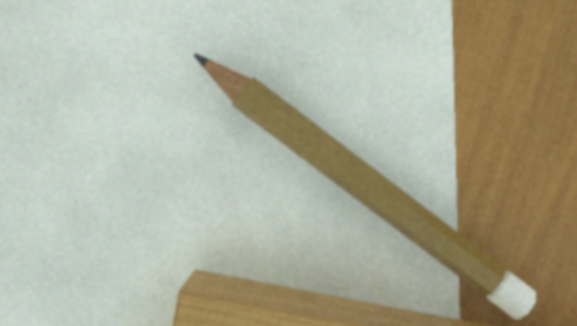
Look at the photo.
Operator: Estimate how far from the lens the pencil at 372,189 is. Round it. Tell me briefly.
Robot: Looks like 0.24 m.
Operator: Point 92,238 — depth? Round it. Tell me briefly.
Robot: Looks like 0.26 m.
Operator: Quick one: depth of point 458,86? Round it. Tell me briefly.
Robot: 0.24 m, roughly.
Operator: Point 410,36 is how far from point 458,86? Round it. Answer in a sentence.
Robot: I'd say 0.02 m.
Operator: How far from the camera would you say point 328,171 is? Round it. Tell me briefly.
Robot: Roughly 0.24 m from the viewpoint.
